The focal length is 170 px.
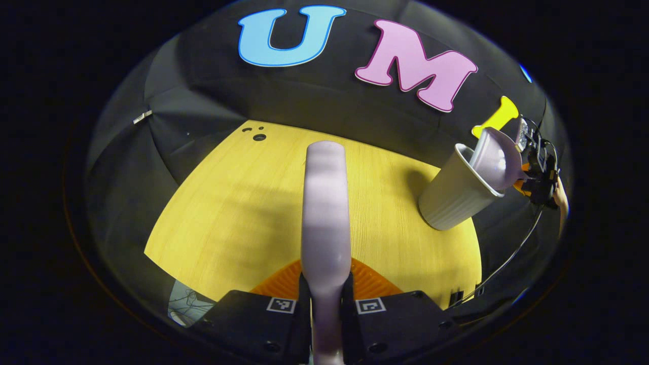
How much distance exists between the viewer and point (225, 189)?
419 millimetres

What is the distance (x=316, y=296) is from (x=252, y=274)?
28.2cm

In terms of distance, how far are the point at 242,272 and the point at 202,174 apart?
384 millimetres

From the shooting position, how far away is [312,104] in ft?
1.71

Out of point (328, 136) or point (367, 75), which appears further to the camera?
point (328, 136)

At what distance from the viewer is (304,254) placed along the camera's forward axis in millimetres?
107

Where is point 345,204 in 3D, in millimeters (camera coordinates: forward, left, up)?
(125, -16, -17)

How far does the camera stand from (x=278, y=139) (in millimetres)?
606

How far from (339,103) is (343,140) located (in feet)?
0.64

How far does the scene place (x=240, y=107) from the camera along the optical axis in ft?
1.90

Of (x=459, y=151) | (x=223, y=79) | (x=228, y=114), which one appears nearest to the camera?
(x=459, y=151)

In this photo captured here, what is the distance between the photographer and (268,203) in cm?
41.8

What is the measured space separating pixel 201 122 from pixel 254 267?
72.4cm

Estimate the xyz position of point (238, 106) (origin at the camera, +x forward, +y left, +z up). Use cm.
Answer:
(56.8, 38.2, 40.1)

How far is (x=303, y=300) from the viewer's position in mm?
75

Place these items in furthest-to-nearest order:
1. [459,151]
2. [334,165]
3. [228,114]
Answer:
[228,114] > [459,151] > [334,165]

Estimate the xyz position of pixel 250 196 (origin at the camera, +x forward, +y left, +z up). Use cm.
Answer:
(42.0, 20.6, -3.5)

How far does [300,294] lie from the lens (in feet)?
0.27

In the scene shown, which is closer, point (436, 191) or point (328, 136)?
point (436, 191)

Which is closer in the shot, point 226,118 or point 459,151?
point 459,151

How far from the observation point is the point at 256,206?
403 millimetres

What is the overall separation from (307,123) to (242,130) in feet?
0.97

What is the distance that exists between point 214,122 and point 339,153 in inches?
29.94
